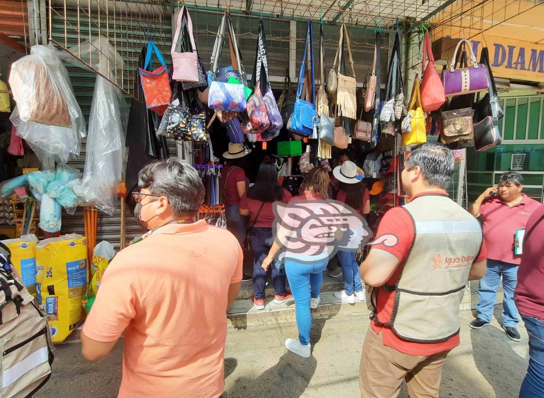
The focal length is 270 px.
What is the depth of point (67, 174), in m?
2.96
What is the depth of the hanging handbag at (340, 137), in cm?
336.3
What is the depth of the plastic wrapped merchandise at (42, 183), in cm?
285.4
